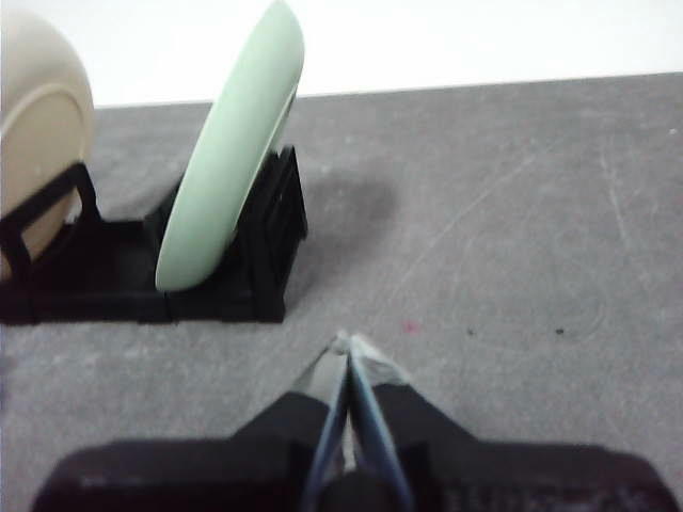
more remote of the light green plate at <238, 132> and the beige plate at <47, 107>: beige plate
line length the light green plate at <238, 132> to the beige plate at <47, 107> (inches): 7
